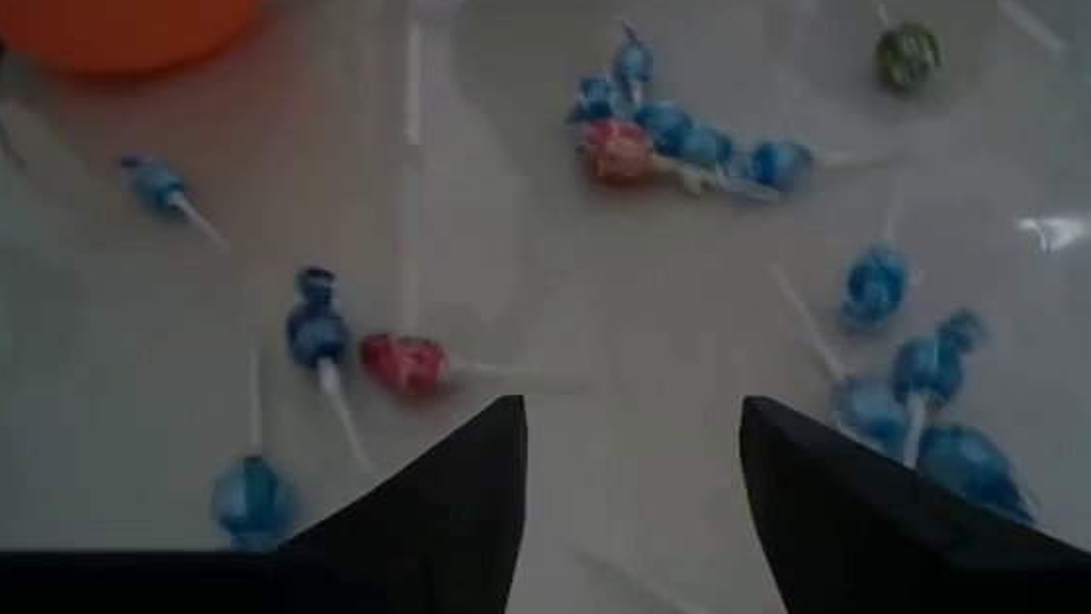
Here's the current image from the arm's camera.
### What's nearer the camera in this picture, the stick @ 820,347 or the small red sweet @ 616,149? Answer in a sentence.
Between the stick @ 820,347 and the small red sweet @ 616,149, the lens is nearest to the stick.

